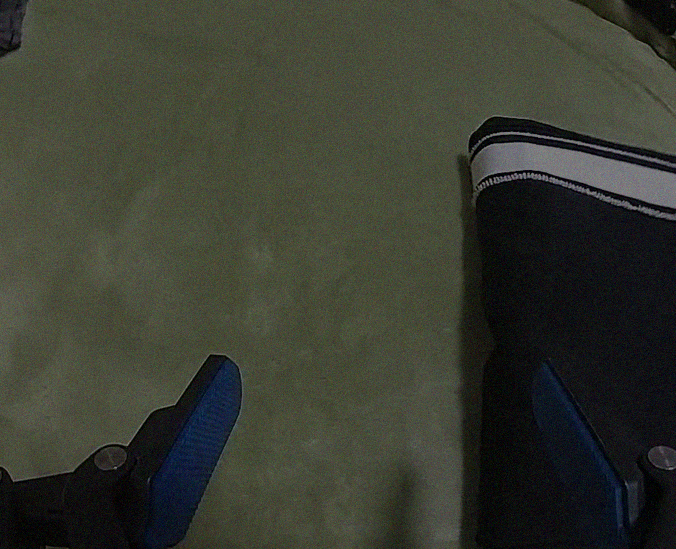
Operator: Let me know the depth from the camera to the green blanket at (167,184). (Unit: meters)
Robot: approx. 0.226 m
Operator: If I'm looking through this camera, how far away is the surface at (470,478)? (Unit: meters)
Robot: approx. 0.174 m
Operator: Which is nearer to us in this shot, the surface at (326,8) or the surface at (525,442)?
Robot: the surface at (525,442)
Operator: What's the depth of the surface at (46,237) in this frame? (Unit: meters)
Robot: approx. 0.192 m
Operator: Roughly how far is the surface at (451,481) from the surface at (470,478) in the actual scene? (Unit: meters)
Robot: approx. 0.009 m
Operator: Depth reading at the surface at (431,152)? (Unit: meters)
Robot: approx. 0.284 m
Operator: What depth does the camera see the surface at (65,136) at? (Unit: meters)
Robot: approx. 0.230 m
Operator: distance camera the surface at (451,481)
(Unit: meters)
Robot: approx. 0.172 m
